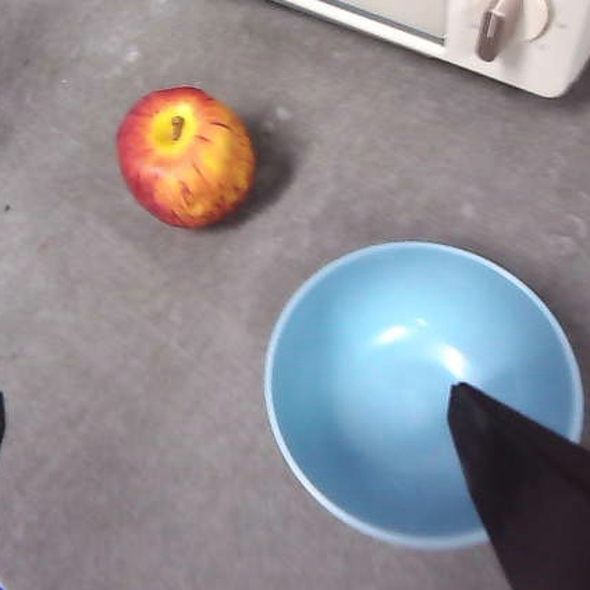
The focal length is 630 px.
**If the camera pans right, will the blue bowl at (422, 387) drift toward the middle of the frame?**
yes

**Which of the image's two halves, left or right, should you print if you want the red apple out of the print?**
right

